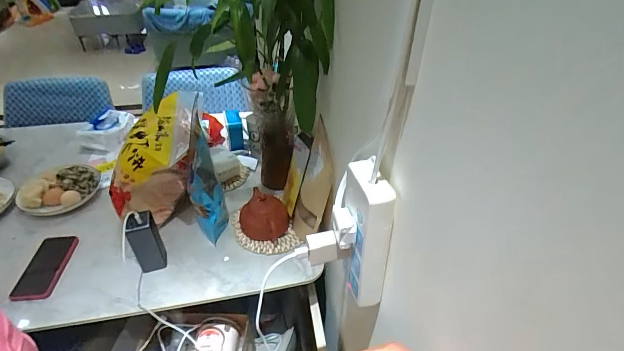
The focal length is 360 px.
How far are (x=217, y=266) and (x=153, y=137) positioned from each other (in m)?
0.306

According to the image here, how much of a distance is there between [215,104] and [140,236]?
2.544ft

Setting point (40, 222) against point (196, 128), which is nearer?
point (196, 128)

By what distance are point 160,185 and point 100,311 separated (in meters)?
0.272

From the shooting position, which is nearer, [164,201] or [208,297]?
[208,297]

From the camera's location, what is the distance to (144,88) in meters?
1.299

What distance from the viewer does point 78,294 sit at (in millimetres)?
712

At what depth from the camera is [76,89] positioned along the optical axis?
1.294m

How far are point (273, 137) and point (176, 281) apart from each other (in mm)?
405

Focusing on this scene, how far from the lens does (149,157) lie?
0.698m

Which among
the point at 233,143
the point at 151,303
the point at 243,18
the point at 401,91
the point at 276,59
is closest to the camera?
the point at 401,91

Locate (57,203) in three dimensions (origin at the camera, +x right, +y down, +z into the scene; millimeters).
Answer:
(-627, 69, 878)

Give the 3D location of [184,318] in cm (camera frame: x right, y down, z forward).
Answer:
(-29.6, 33.3, 81.9)

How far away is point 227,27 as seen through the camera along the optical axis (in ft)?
2.147

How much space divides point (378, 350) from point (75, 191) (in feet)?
2.884

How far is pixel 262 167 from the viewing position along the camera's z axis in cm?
102.5

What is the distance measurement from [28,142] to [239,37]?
894 mm

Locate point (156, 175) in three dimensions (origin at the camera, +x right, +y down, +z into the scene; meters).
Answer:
(-0.334, 0.001, 0.768)

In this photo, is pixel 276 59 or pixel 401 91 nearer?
pixel 401 91

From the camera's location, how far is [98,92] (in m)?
1.286

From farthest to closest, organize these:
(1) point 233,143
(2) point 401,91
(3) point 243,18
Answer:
1. (1) point 233,143
2. (3) point 243,18
3. (2) point 401,91

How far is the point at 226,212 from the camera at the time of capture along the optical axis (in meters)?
0.884

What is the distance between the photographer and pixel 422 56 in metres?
0.301
